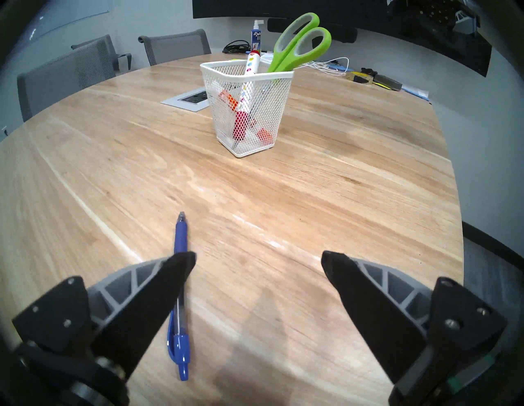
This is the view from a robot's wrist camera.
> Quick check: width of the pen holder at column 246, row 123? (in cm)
10.8 cm
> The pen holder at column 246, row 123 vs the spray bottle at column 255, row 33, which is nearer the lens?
the pen holder
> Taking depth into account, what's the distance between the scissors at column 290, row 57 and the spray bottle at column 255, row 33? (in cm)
99.1 cm
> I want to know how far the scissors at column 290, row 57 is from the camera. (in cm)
22.5 cm
